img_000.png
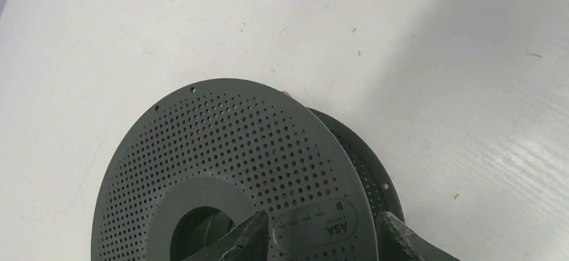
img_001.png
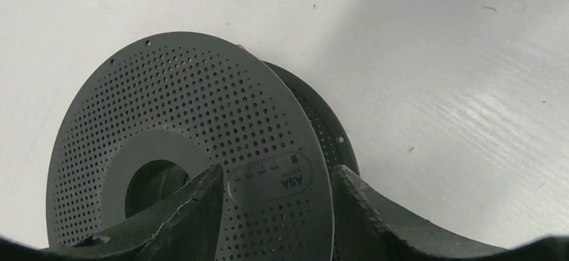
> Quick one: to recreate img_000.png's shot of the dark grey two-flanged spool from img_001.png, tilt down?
No
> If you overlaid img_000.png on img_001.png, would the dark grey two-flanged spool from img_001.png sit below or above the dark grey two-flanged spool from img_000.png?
Above
